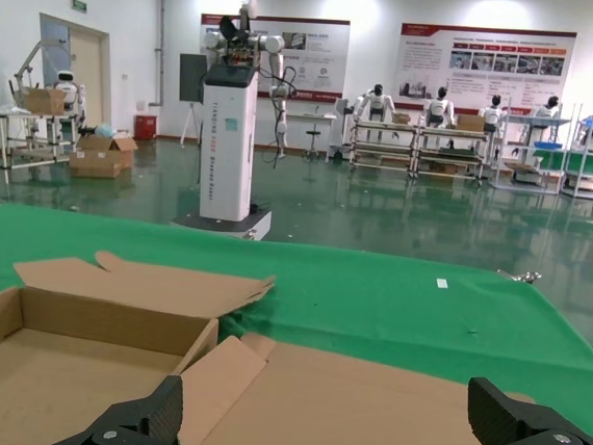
more distant of pixel <469, 227> / pixel <109, 178>: pixel <109, 178>
front-most of pixel <558, 215>, pixel <228, 188>: pixel <228, 188>
pixel <413, 323>-pixel <369, 389> closer to camera: pixel <369, 389>
pixel <403, 49> depth from viewpoint: 6.10 meters
